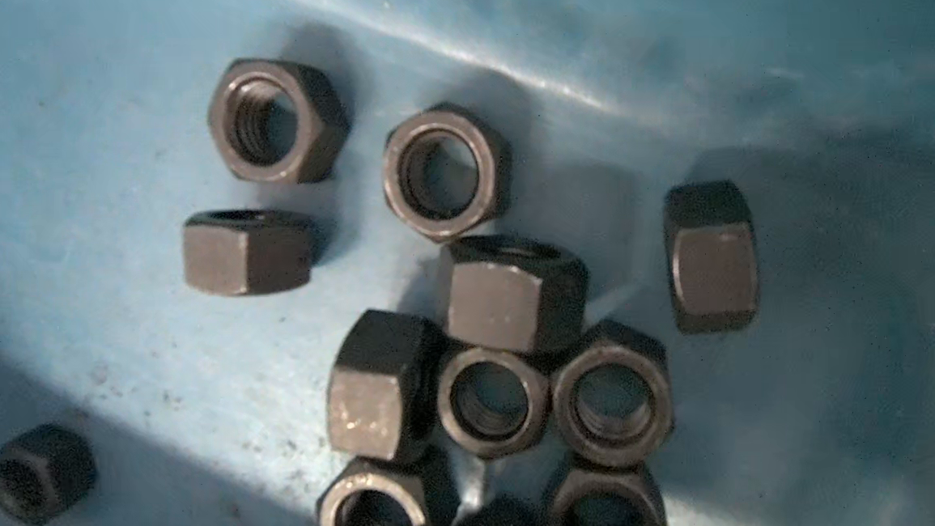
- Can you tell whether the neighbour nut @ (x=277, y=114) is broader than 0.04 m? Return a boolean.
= false
